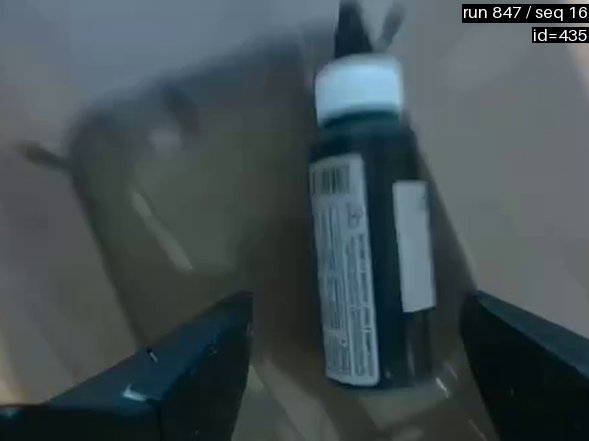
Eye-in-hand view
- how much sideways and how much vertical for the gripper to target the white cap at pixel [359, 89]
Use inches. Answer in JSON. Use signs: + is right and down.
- {"right_in": -0.1, "down_in": -2.1}
